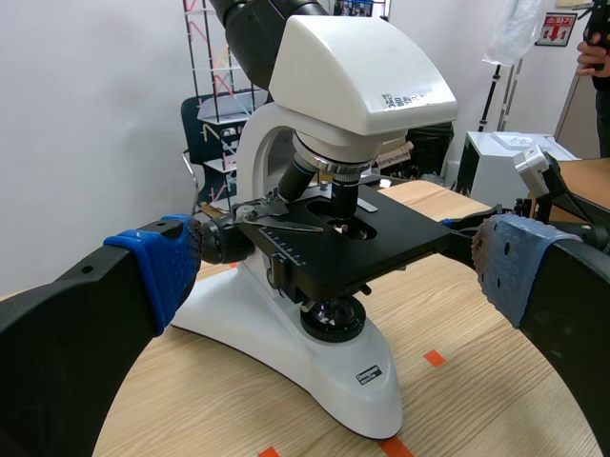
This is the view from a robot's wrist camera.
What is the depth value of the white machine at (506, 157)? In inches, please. I'd say 69.1 in.
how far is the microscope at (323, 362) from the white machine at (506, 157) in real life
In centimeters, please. 175.6 cm or so.
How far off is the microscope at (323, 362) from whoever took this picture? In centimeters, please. I'd say 34.1 cm.
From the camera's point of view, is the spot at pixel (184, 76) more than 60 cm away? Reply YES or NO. YES
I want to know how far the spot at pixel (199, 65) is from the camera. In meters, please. Maybe 1.362 m.
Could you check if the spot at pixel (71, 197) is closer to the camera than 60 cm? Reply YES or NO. NO
